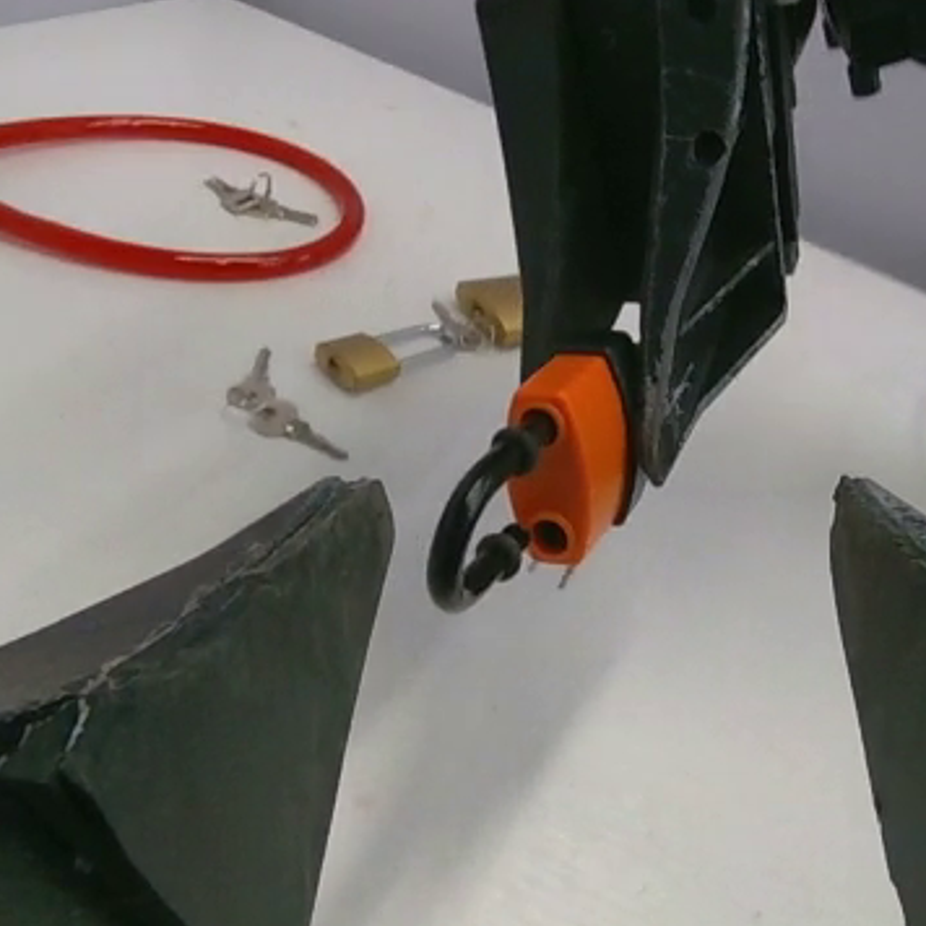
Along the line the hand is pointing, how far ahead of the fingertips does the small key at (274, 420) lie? About 17.4 centimetres.
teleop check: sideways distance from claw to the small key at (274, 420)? About 13.9 centimetres left.
